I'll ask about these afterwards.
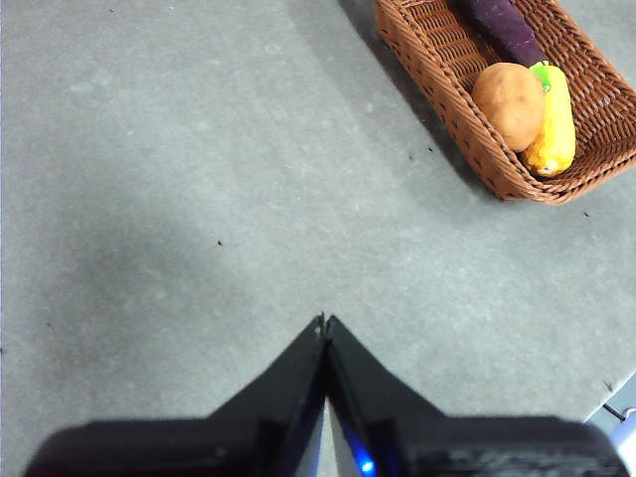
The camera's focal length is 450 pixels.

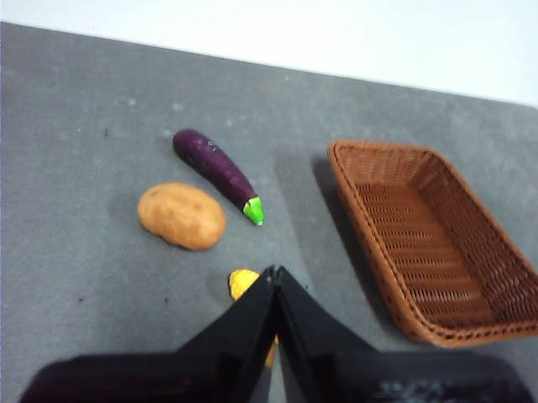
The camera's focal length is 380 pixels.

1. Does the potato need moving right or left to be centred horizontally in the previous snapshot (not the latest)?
left
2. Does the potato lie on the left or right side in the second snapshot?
left
